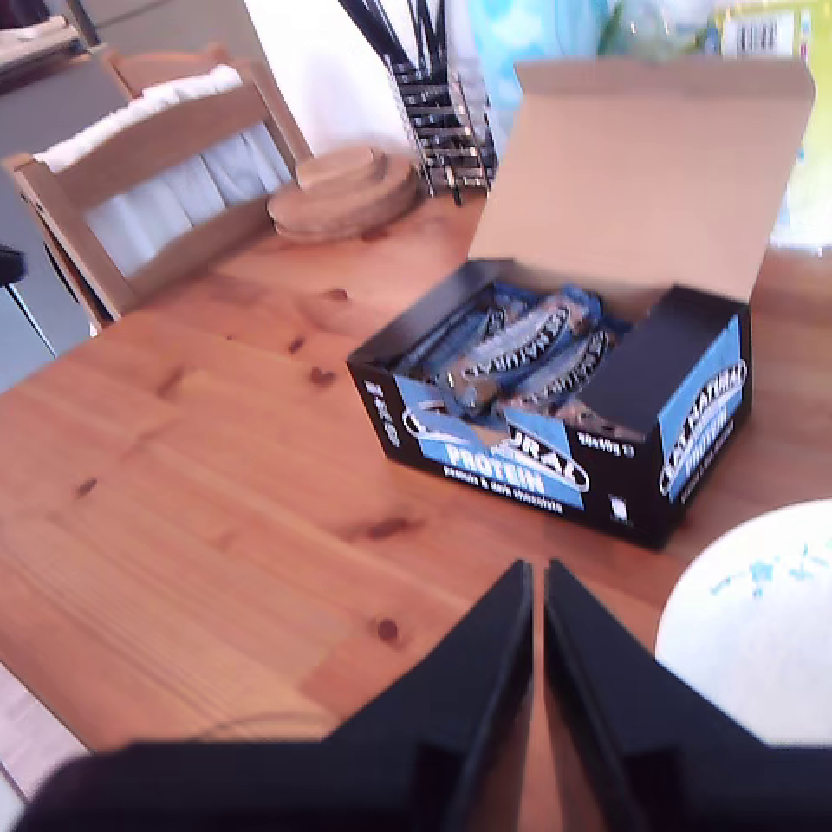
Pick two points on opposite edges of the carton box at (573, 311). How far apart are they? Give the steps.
Actual size ≈ 29.9 cm
Endpoints: (511, 499), (655, 64)
Apparent size = √((655 − 511)² + (499 − 64)²) = 458 px
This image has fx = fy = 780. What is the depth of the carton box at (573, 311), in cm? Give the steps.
Distance from the camera = focal length × actual size / apparent size = 780 × 29.9 / 458 = 50.9 cm
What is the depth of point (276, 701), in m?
0.434
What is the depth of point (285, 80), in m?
1.083
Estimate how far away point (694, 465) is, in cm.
46.7
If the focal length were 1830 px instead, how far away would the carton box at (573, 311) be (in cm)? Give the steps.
Distance from the camera = focal length × actual size / apparent size = 1830 × 29.9 / 458 = 119.5 cm
